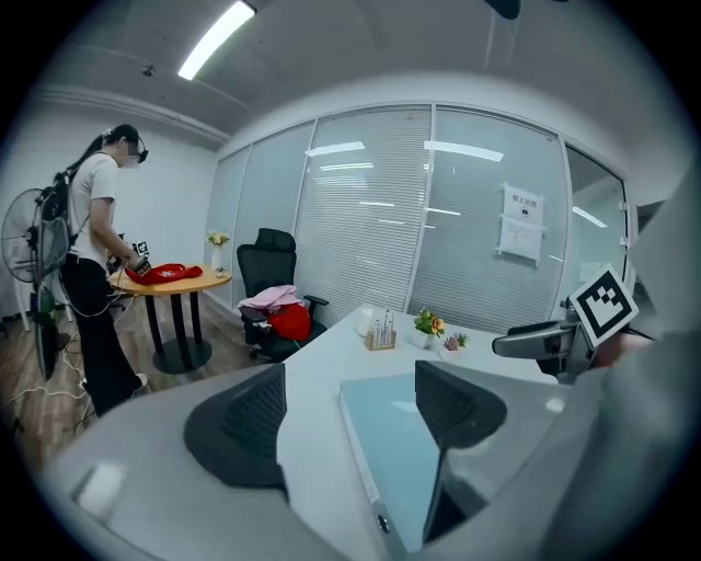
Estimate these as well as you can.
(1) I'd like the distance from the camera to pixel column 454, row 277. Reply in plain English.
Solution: Pixel column 454, row 277 has a depth from the camera of 1001 mm.
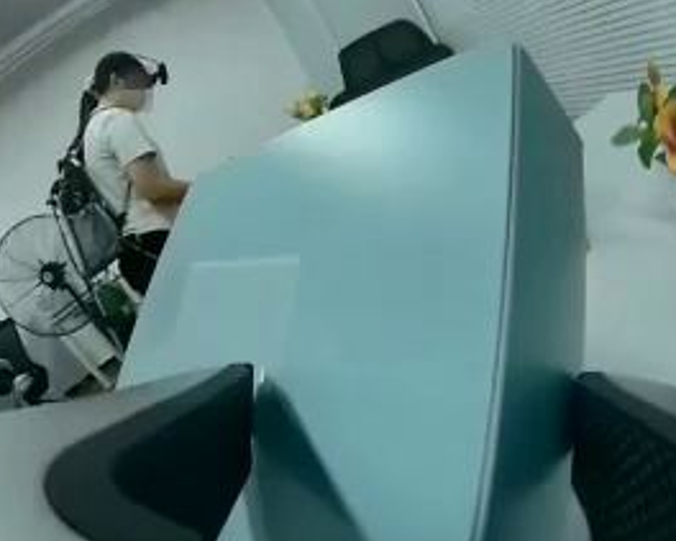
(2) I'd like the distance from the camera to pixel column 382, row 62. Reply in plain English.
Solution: Pixel column 382, row 62 has a depth from the camera of 1217 mm.
